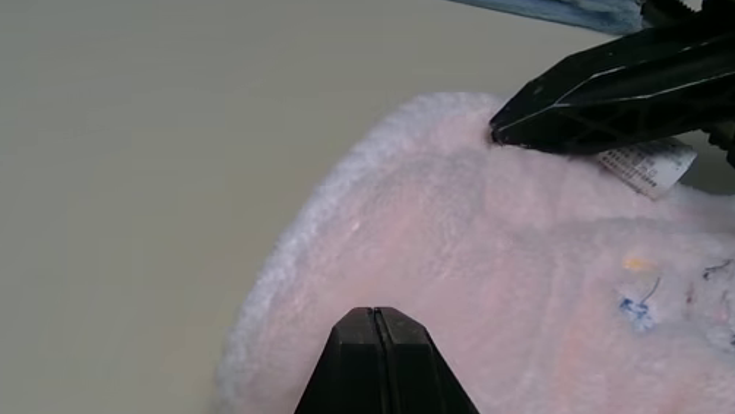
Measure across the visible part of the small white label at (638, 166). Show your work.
Real size ≈ 1.8 cm
Endpoints: (625, 183), (659, 140)
Size in the image = sqrt((659 - 625)^2 + (183 - 140)^2) = 55 px
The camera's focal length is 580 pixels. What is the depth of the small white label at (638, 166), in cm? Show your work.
Distance from the camera = focal length * real size / size in the image = 580 * 1.8 / 55 = 19.0 cm
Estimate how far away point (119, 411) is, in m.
0.187
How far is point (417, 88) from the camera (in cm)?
30.9
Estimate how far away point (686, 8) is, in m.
0.185
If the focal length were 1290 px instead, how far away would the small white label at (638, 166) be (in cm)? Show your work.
Distance from the camera = focal length * real size / size in the image = 1290 * 1.8 / 55 = 42.2 cm
